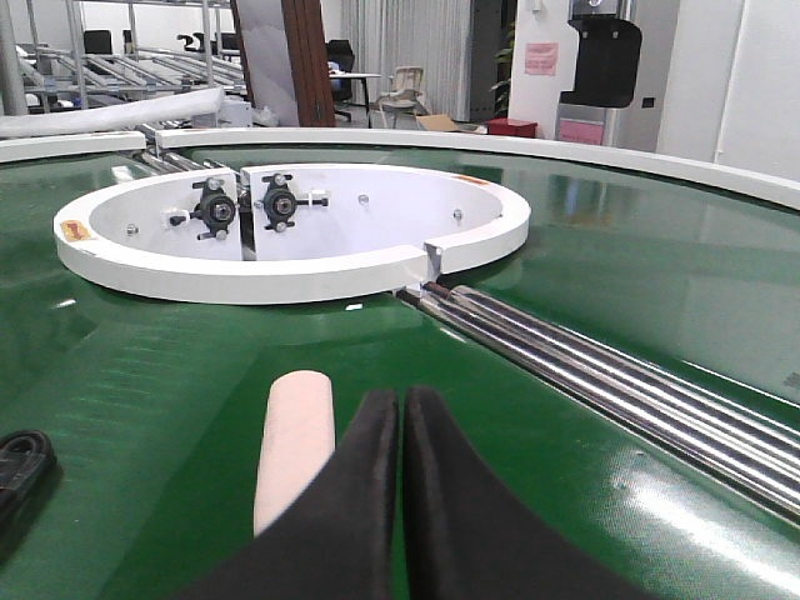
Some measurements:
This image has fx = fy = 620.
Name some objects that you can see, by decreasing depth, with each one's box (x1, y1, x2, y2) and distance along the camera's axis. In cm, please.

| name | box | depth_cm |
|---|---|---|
| black mechanical part | [262, 174, 299, 232] | 111.9 |
| black mechanical part | [190, 178, 236, 240] | 104.3 |
| metal rod | [416, 286, 800, 521] | 42.5 |
| black mechanical part | [0, 430, 56, 526] | 36.7 |

